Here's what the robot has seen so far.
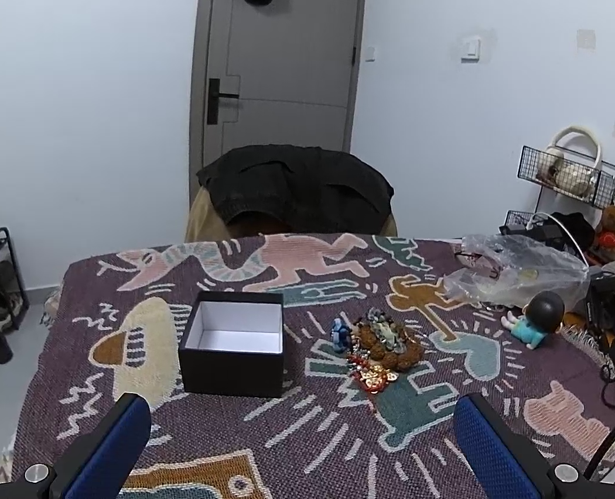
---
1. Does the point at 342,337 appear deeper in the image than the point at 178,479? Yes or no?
Yes.
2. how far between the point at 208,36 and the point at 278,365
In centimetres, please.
169.6
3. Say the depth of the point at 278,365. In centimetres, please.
33.3
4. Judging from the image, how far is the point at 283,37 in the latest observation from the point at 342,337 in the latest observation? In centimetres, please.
171.7
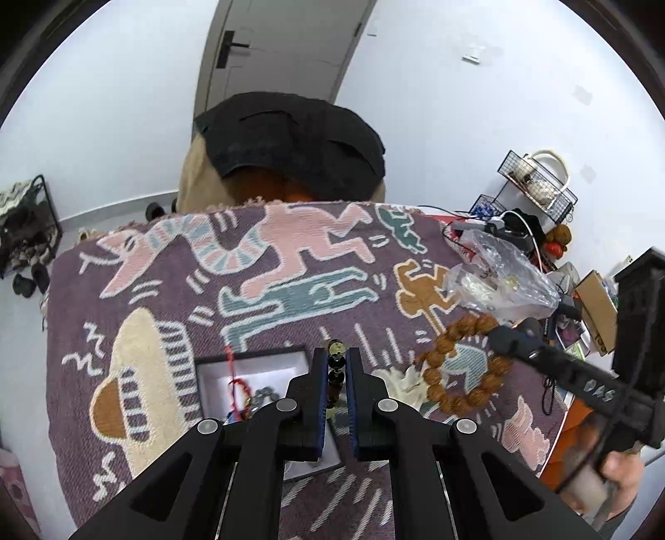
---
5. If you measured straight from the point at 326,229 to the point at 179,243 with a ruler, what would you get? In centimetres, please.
23.7
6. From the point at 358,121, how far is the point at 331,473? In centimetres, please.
72.6
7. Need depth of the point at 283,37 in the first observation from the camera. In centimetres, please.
163.2
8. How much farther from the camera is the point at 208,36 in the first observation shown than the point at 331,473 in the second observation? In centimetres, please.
128.2
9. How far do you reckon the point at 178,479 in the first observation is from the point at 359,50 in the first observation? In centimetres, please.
208.4
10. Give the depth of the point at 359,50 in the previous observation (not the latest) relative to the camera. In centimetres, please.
180.1
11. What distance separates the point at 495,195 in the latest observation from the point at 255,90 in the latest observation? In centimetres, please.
136.2
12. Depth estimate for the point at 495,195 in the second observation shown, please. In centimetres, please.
78.3
